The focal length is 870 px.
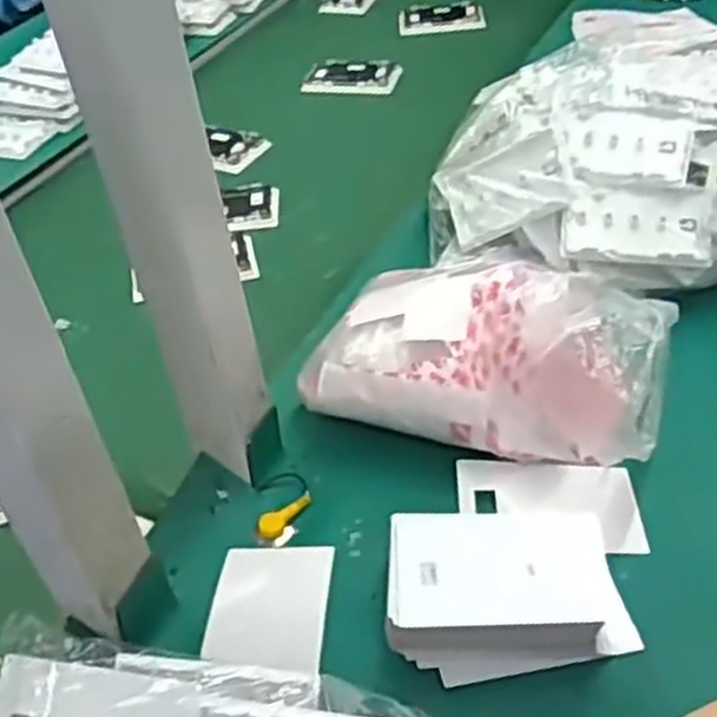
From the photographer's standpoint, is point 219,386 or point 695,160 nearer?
point 219,386

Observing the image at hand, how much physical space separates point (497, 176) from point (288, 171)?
247 millimetres

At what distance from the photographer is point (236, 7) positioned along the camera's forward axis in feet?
3.358

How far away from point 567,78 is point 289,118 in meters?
0.333

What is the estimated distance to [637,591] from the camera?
0.481 m

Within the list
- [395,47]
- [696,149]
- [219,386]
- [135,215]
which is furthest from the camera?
[395,47]

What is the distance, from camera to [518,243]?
2.170 ft

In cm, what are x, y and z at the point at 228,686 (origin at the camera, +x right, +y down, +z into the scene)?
(-6.4, 16.2, 42.4)

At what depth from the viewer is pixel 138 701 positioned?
0.421 metres

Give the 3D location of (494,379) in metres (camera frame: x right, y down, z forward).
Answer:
(0.081, 0.013, 0.517)

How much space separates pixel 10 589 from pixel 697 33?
2.509 ft

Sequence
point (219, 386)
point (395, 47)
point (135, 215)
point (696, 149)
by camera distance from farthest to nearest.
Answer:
point (395, 47), point (696, 149), point (219, 386), point (135, 215)

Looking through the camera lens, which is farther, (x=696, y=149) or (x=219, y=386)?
(x=696, y=149)

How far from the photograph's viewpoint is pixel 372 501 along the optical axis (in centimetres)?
53.3

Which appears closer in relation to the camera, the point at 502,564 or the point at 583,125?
the point at 502,564

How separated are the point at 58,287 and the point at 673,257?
1.528 feet

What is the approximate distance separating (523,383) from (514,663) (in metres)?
0.161

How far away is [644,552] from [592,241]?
0.762 feet

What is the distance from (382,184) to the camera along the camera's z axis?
0.777 metres

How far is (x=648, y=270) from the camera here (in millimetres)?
616

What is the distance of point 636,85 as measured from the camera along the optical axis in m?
0.643

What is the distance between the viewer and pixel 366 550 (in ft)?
1.664

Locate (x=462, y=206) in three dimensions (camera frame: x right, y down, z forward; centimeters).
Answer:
(8.0, -11.5, 66.9)
